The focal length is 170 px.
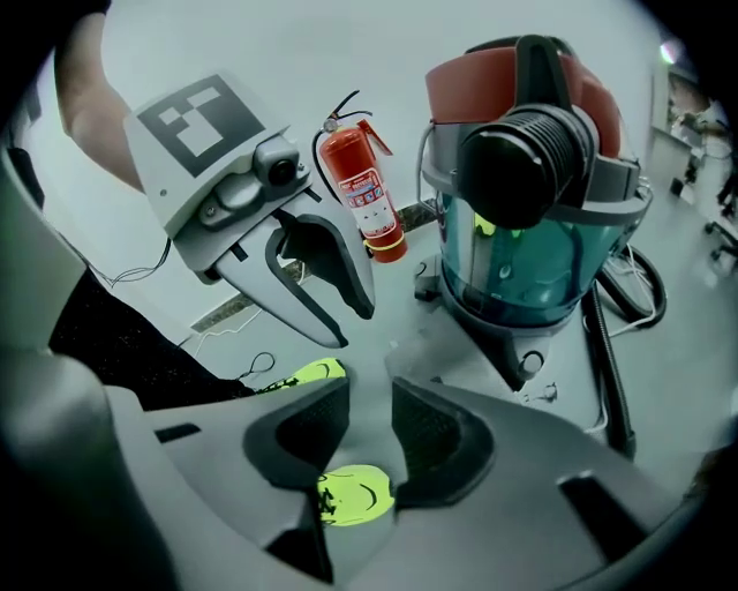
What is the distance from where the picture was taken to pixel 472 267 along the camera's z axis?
23.4 centimetres

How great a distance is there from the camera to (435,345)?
1.077 ft

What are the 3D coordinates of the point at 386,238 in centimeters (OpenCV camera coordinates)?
(5.5, -17.4, 53.3)

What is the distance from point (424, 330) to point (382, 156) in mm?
521

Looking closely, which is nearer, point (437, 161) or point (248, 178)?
point (248, 178)

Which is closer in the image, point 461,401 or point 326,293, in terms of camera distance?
point 461,401

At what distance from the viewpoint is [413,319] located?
1.421 ft

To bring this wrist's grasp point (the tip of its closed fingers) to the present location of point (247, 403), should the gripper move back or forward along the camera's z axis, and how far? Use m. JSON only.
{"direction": "back", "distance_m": 0.051}

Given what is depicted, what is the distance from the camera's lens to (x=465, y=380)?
0.265 meters

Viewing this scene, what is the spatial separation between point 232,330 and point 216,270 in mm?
899

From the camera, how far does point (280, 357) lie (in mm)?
517

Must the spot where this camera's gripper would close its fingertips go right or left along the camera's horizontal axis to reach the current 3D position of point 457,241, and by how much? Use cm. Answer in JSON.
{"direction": "right", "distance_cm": 13.4}

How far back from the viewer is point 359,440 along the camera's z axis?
304 millimetres

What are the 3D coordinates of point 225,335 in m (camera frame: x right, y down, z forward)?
(-0.745, 0.219, 0.728)

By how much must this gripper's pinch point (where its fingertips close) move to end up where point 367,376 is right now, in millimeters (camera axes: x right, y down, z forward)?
(1, 147, 281)

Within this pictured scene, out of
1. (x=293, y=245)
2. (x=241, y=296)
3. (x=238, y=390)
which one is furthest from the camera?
(x=241, y=296)

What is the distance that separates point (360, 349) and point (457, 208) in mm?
379

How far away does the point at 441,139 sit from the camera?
0.141 m

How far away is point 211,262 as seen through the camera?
7.9 centimetres

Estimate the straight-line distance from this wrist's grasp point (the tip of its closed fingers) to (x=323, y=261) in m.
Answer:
0.097

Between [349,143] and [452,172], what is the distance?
336 mm

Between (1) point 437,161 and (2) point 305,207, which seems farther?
(1) point 437,161

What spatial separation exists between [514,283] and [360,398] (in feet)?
1.234

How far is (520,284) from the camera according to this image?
18.9 centimetres

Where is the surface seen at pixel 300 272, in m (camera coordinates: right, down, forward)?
(-0.303, -0.088, 0.723)

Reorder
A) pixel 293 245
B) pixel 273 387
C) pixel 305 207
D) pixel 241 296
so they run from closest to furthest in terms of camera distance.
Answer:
1. pixel 305 207
2. pixel 293 245
3. pixel 273 387
4. pixel 241 296

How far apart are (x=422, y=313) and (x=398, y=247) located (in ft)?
0.822
